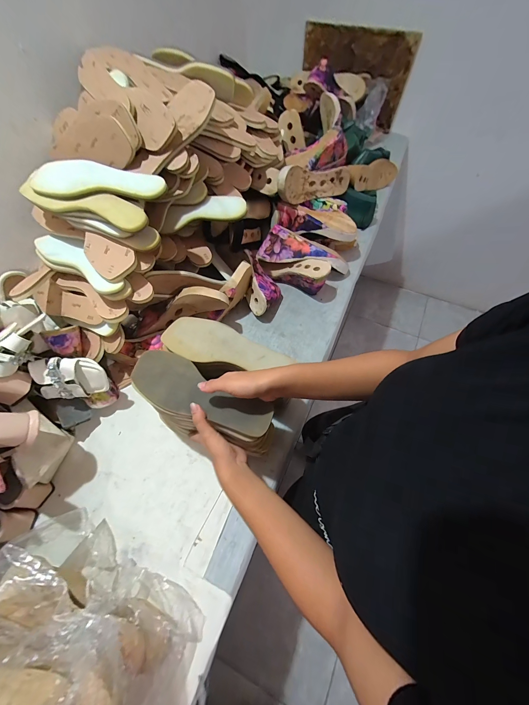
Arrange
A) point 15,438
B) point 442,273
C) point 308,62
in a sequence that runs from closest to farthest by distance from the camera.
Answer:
point 15,438, point 308,62, point 442,273

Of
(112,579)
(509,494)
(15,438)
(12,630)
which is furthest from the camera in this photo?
(112,579)

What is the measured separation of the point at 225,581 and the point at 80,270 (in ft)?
2.025

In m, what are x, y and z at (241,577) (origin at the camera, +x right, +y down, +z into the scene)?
(-0.039, 0.383, 0.449)

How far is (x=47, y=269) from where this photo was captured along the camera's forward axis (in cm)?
53.3

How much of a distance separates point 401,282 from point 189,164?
1523 millimetres

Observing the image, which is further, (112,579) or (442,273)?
(442,273)

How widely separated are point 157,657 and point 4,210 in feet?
2.844

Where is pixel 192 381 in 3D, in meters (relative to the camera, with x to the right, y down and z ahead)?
(-0.116, 0.046, 0.426)

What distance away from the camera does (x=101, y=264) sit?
0.482 m

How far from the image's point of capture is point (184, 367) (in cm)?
43.8

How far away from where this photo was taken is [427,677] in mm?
187

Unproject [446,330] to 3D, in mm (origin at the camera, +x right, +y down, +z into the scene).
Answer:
(1038, -125, 1501)

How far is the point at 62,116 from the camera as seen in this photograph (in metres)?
0.534

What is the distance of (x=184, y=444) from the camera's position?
21.51 inches

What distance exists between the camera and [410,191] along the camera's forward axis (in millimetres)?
1229

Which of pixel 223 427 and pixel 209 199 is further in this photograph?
pixel 209 199

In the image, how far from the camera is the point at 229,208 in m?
0.544

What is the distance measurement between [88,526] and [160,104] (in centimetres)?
73.4

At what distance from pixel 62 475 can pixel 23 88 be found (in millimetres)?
764

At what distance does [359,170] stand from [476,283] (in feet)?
5.118

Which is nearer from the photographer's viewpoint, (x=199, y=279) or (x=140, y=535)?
(x=140, y=535)

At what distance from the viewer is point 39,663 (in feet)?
0.913
